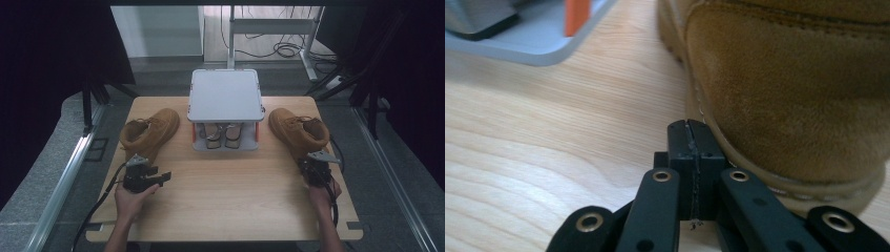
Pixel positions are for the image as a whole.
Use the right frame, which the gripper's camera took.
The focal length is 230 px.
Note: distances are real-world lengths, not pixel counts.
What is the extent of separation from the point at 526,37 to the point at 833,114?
24.1cm

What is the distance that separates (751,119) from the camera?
9.6cm

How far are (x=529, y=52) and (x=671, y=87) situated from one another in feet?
0.407

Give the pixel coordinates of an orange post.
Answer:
(575, 9)

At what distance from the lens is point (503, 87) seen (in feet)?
0.595

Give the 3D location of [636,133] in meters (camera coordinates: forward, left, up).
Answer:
(0.156, 0.021, -0.006)

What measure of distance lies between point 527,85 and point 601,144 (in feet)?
0.290

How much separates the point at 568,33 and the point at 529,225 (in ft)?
0.520

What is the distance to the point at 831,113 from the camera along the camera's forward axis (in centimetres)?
8.0

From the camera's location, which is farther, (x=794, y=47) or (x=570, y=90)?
(x=570, y=90)

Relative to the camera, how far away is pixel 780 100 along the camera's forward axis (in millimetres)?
85

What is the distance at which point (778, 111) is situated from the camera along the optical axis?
0.288 feet

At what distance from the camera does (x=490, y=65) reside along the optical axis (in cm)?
19.7

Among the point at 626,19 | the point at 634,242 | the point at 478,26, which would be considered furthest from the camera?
the point at 626,19

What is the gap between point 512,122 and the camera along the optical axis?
0.161 meters

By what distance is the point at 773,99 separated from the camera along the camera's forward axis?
86mm

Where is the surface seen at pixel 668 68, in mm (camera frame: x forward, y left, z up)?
(197, -1, 49)

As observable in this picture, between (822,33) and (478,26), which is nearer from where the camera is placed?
(822,33)
